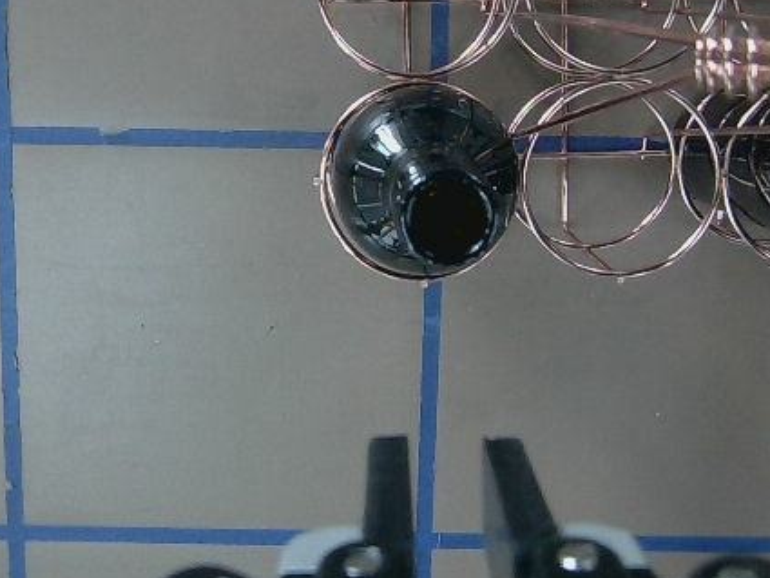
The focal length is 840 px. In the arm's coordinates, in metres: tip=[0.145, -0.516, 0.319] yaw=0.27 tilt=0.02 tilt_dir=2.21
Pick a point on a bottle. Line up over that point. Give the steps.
Bottle: at (428, 216)
Going straight down, the gripper lands at: (410, 243)
Error right in the image ≈ 0.000 m
Error up in the image ≈ 0.046 m
Image right, in the arm's axes = (cos(yaw), sin(yaw)) = (cos(0.27), sin(0.27)) = (0.964, 0.267)
Image up, in the arm's axes = (-sin(yaw), cos(yaw)) = (-0.267, 0.964)
Move = error right × image right + error up × image up = 0.000 × (0.964, 0.267) + 0.046 × (-0.267, 0.964) = (-0.012, 0.044) m
New position = tip + move = (0.145, -0.516) + (-0.012, 0.044) = (0.133, -0.472) m
Length of the move = √((-0.012)² + 0.044²) = 0.046 m
Lined up already (within 0.02 m)? 0.046 ≥ 0.02, so no
